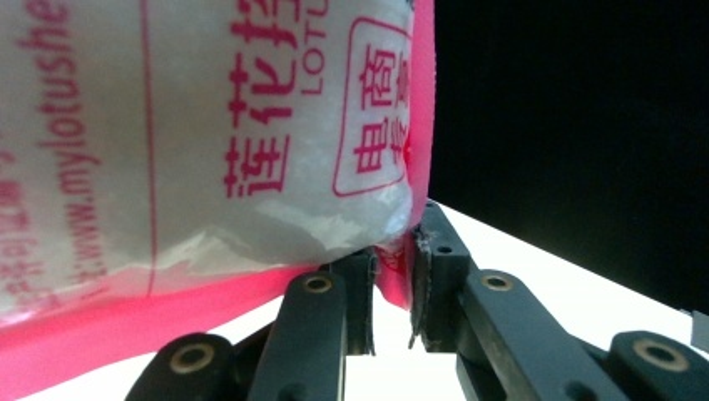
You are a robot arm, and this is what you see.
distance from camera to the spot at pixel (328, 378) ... 2.0 in
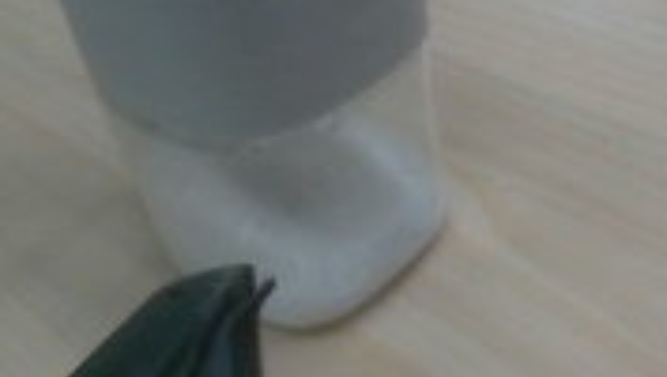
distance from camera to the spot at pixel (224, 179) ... 8.0 in
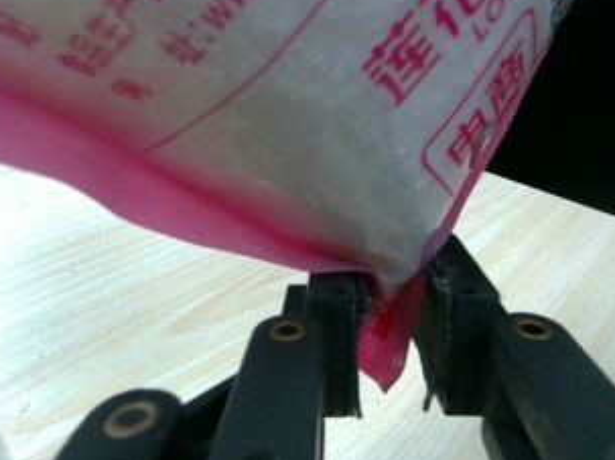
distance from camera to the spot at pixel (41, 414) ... 6.4 in
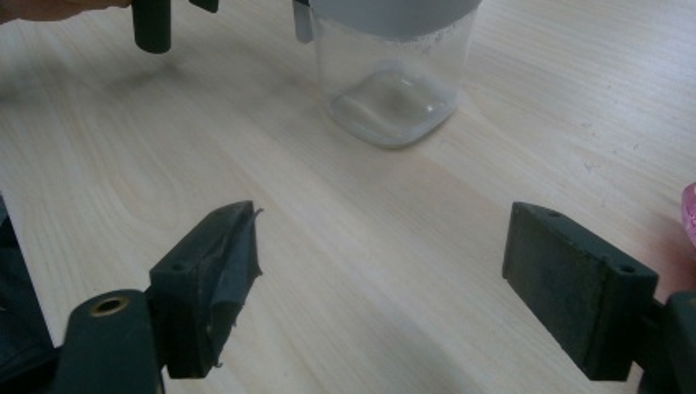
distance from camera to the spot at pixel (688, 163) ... 7.5 in
